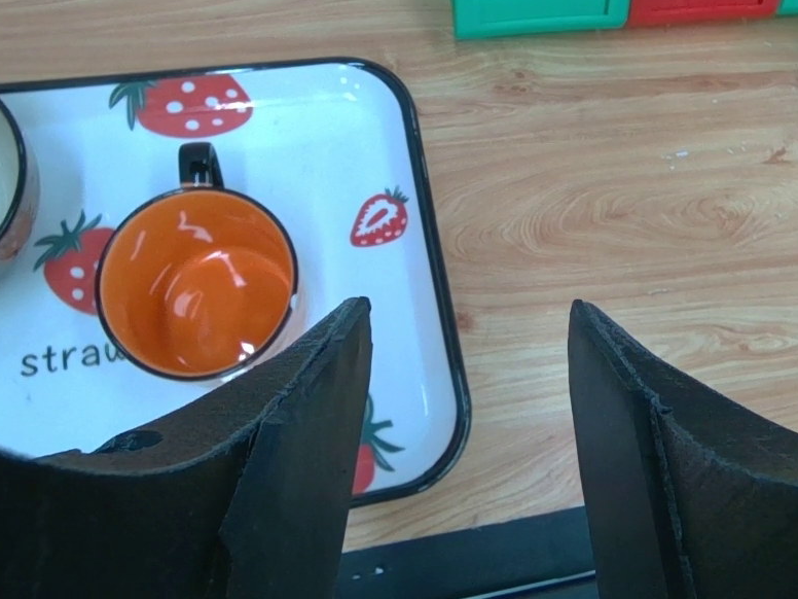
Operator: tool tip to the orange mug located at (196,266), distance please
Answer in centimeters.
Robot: 26.6 centimeters
